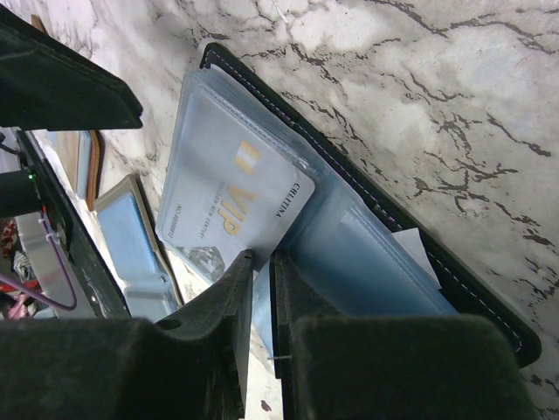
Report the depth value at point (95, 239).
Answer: The camera is 38.3 cm from point (95, 239).
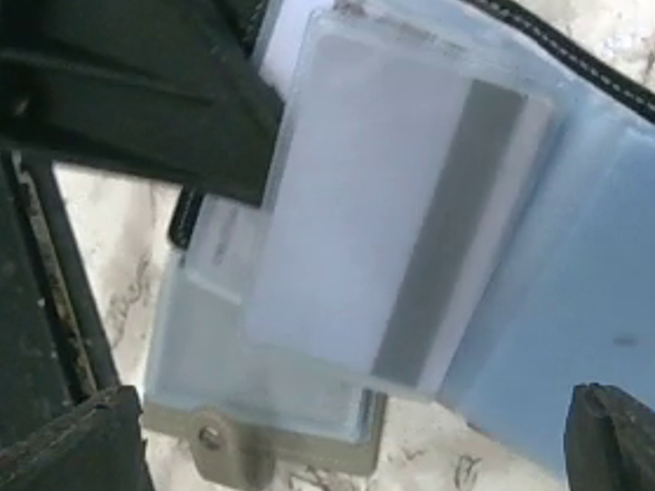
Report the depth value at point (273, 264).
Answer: The camera is 23.0 cm from point (273, 264).
